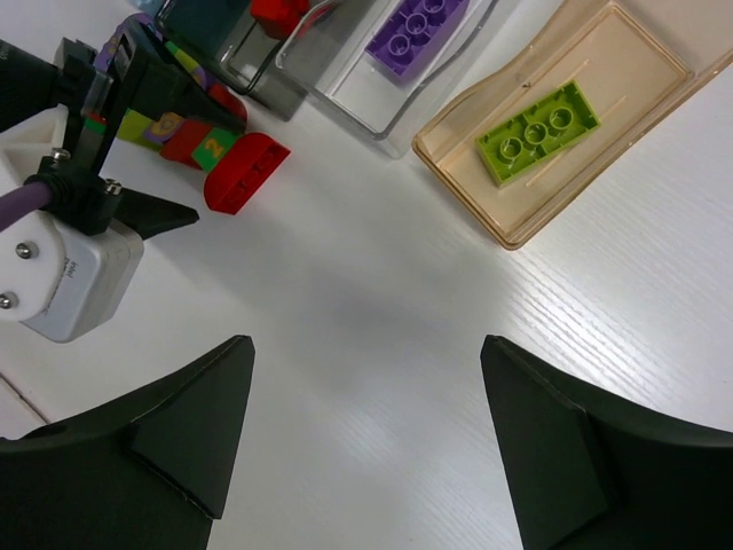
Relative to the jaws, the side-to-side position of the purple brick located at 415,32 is 3.0 centimeters right.
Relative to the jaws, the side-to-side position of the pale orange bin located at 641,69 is 16.7 centimeters right.
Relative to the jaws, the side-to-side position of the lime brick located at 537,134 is 10.3 centimeters right.
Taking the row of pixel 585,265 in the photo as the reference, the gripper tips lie below it.
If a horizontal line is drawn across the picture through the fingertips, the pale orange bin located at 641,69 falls above it.
